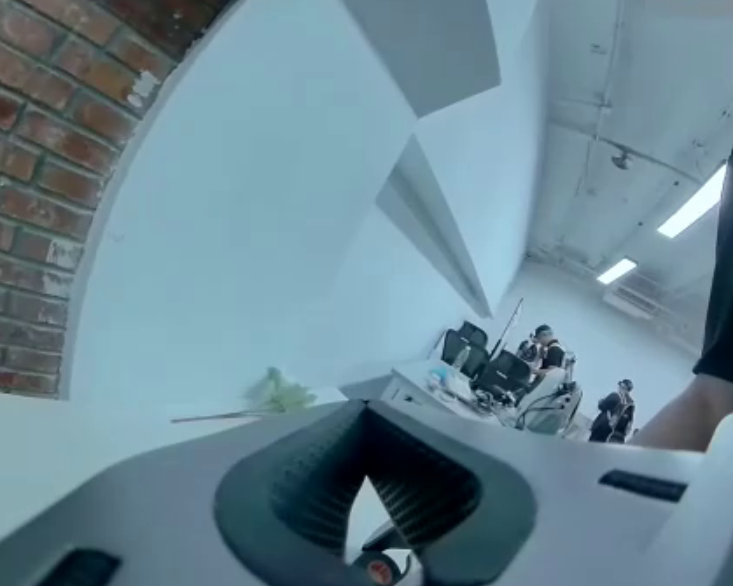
Which is more close to camera, the surface at <349, 261> or the surface at <583, 207>?

Going with the surface at <349, 261>.

the depth at the surface at <410, 305>?

I'd say 1.55 m.

Nearer to camera: the surface at <509, 231>, or the surface at <415, 310>?

The surface at <415, 310>, I think.

Please tell me the depth of the surface at <536, 174> as seen from the camera.

It's 2.24 m away.

